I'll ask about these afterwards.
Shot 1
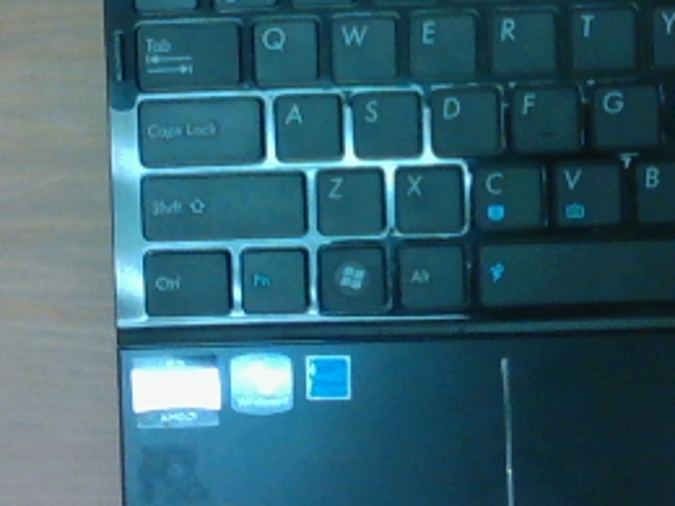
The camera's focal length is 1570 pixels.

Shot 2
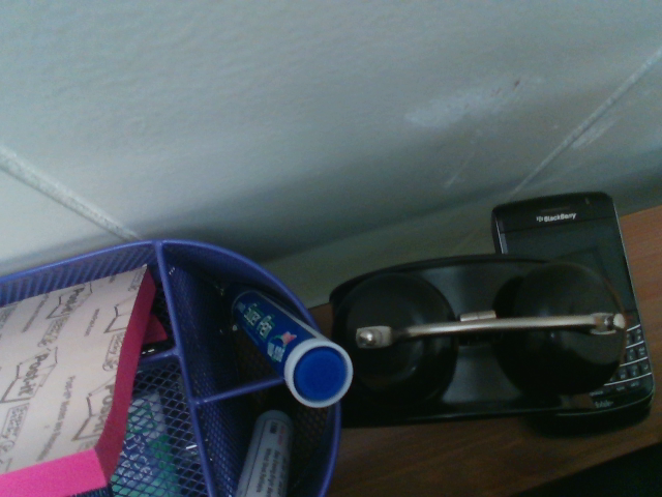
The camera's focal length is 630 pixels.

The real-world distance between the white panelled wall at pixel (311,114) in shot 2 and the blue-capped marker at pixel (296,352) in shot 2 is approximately 62 millimetres.
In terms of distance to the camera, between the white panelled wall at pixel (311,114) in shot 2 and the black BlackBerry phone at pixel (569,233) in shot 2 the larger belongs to the black BlackBerry phone.
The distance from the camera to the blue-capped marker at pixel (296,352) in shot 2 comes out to 164 millimetres.
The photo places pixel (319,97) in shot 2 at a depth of 152 millimetres.
